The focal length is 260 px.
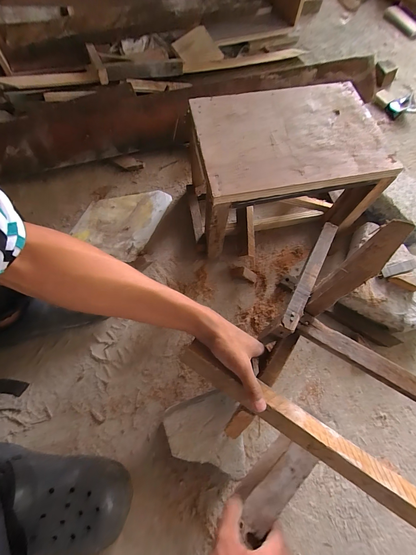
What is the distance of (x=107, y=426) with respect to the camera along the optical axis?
0.46 metres

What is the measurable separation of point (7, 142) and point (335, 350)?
80.9 centimetres

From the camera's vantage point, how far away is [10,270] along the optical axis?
258mm

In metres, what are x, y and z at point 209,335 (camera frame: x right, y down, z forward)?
(0.002, 0.078, 0.342)

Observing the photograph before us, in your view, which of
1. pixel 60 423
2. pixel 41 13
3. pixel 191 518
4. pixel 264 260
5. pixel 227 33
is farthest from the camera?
pixel 227 33

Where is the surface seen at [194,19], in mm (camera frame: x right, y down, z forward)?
(-43, -807, 801)

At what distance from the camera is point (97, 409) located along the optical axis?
1.531 ft

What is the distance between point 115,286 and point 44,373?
0.33 meters

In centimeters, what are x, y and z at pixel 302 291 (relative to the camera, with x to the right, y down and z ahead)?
(13.6, 2.0, 36.8)

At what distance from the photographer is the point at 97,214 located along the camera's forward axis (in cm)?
61.8

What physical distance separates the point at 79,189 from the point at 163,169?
21.9 centimetres

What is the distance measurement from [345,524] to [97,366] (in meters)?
0.51

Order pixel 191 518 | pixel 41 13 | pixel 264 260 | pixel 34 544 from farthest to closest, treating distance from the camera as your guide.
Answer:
1. pixel 41 13
2. pixel 264 260
3. pixel 191 518
4. pixel 34 544

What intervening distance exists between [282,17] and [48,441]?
1432 millimetres

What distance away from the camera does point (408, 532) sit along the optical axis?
0.42m

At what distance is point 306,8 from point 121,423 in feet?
5.10

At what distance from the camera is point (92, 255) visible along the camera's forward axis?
290mm

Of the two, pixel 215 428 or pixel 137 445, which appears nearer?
pixel 215 428

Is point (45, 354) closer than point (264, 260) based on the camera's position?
Yes

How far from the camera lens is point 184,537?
1.334 ft

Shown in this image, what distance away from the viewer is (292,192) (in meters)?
0.42

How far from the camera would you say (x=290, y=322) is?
0.35m
